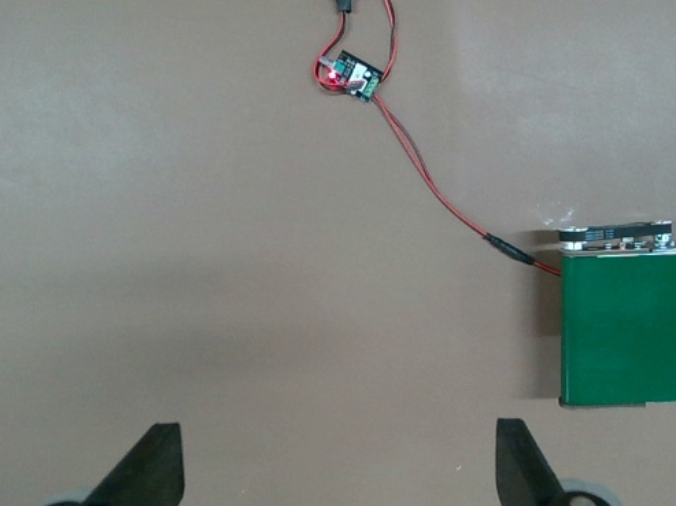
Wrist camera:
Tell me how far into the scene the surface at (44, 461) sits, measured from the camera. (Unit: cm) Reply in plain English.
Close to 64.0 centimetres.

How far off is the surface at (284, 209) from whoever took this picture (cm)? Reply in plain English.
It's about 57.5 centimetres away.

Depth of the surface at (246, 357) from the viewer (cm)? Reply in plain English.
It's roughly 60.3 centimetres from the lens.

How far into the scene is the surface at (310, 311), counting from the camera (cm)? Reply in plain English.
Estimated at 59.0 centimetres.

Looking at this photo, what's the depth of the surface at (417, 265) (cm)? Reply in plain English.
Close to 57.3 centimetres.

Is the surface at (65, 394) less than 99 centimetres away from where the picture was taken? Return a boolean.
true

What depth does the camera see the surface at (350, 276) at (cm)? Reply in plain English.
58.1 centimetres from the camera.

